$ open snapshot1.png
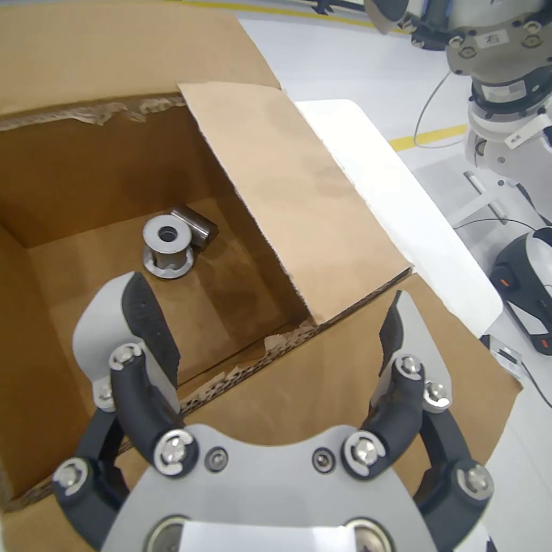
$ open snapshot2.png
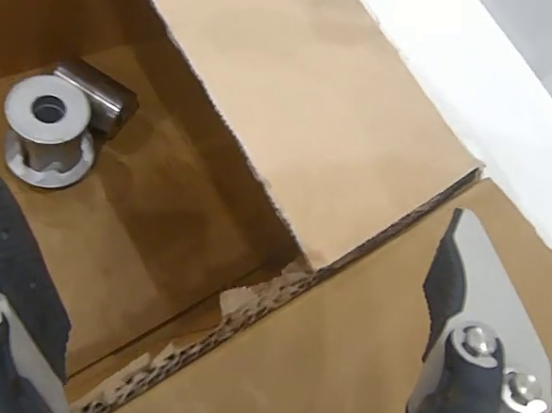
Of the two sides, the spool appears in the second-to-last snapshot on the left.
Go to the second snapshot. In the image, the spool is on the left.
